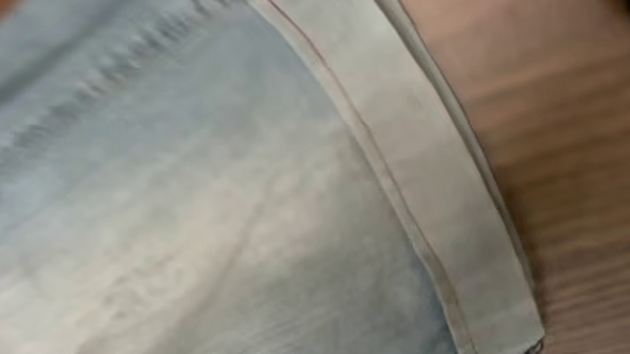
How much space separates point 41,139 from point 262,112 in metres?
0.113

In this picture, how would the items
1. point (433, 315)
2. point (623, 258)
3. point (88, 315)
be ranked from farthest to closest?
point (88, 315), point (433, 315), point (623, 258)

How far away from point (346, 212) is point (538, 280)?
8.1cm

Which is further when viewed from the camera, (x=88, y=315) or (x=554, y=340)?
(x=88, y=315)

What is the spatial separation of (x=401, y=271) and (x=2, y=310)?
0.215 meters

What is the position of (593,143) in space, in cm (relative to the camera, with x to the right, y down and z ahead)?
(10.1, -1.2, 21.4)

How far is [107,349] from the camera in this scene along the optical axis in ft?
0.943

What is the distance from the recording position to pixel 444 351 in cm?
24.3

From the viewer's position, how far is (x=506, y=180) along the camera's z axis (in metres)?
0.224

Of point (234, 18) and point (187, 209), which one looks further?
point (187, 209)

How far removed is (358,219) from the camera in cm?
24.1

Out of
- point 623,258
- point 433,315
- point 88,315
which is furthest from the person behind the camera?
point 88,315

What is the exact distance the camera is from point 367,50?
22.8 centimetres

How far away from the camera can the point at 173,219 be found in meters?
0.263

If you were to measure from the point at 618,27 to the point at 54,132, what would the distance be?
0.239m

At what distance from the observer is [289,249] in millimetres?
252

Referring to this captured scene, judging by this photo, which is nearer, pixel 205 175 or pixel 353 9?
pixel 353 9

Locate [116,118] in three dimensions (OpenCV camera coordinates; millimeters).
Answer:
(-90, -26, 260)

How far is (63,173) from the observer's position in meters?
0.273

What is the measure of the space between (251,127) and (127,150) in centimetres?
6.2

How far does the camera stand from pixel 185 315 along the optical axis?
0.891 feet

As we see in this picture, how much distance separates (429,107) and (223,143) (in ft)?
0.288

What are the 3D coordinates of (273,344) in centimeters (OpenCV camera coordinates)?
(-1.9, 7.8, 26.3)
